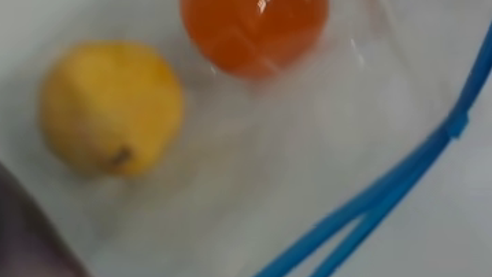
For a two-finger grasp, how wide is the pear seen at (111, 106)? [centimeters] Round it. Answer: 7 centimeters or so.
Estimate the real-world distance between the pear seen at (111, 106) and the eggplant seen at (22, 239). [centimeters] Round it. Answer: approx 7 centimeters
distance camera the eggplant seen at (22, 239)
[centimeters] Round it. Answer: I'd estimate 39 centimeters.
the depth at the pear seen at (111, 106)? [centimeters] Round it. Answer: Estimated at 39 centimeters.
